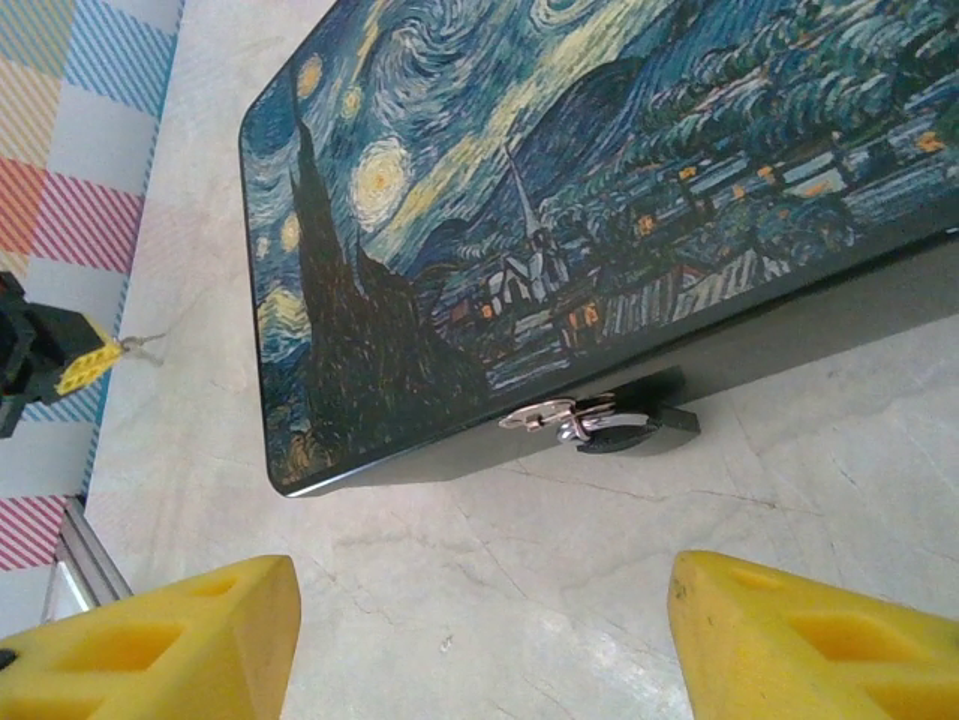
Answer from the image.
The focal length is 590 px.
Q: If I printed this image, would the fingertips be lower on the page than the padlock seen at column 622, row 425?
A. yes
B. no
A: A
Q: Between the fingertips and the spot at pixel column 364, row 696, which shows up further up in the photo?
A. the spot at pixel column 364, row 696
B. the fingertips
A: B
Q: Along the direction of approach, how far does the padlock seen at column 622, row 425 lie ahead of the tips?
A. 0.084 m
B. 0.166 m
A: A
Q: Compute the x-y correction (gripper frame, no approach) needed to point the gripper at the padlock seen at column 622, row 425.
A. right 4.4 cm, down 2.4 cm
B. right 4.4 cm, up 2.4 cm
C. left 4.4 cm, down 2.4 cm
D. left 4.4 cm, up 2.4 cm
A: A
